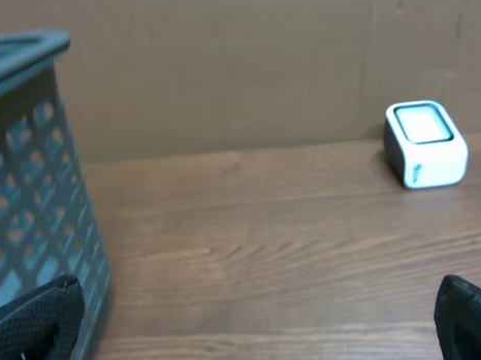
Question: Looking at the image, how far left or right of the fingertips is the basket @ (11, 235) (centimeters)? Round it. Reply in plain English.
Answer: 15 centimetres left, roughly.

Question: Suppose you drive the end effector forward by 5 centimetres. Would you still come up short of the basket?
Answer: Yes.

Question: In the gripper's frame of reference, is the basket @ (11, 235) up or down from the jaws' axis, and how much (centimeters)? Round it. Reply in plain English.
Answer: It's 5 centimetres down in the gripper's frame.

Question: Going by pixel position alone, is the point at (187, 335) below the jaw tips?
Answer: Yes.

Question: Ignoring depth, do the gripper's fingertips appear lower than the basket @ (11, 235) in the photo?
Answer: Yes.

